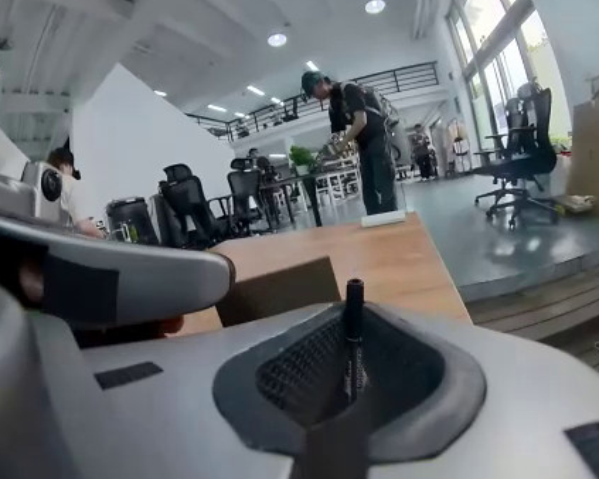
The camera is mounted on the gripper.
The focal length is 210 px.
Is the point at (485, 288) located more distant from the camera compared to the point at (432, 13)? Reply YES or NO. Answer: NO
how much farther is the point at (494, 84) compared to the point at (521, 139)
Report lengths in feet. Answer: approximately 3.5 feet
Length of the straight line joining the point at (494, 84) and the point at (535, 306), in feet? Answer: approximately 13.6 feet
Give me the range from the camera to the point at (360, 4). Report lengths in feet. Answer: approximately 11.0 feet
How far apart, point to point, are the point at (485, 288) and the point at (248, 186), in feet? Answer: approximately 8.9 feet
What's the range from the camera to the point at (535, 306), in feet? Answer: approximately 2.0 feet
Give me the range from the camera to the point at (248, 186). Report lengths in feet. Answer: approximately 9.2 feet
